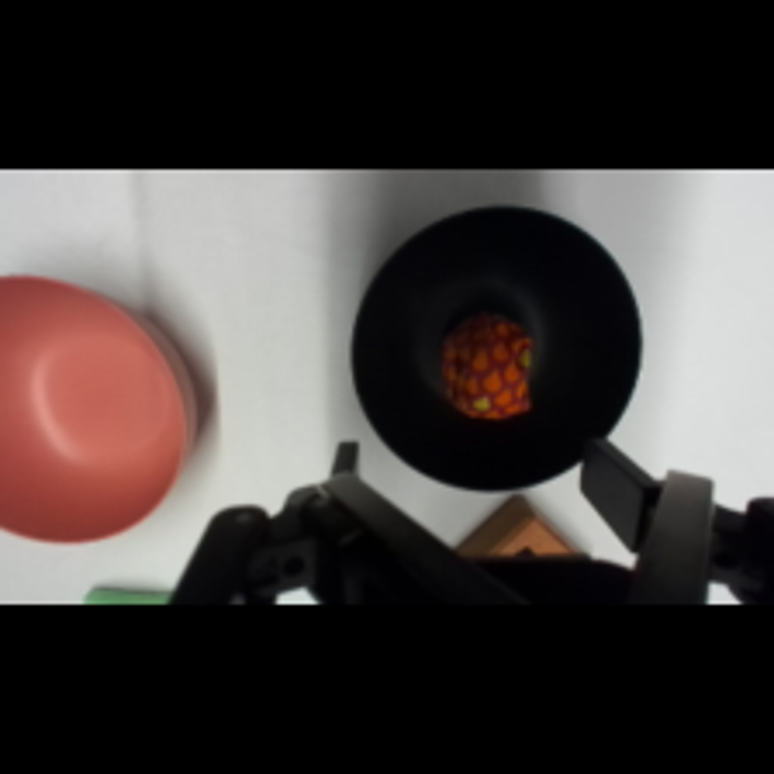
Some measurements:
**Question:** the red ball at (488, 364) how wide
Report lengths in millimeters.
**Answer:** 58

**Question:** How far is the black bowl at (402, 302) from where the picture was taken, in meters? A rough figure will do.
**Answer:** 0.30

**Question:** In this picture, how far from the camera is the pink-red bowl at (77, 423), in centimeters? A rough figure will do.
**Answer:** 32

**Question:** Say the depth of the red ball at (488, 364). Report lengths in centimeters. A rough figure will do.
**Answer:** 28

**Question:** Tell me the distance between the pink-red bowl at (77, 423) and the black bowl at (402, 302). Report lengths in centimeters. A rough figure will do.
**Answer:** 27

